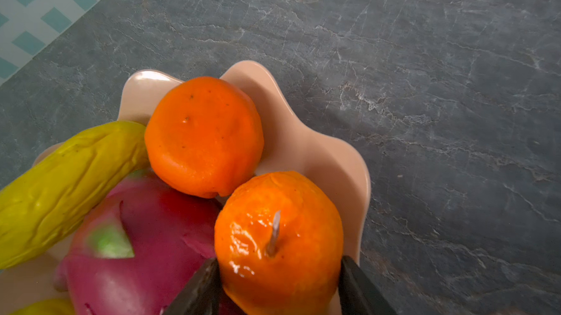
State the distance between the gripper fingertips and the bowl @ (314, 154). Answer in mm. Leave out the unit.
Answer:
69
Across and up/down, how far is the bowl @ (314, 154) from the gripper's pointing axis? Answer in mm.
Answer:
right by 25 and up by 24
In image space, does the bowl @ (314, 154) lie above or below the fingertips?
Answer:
above
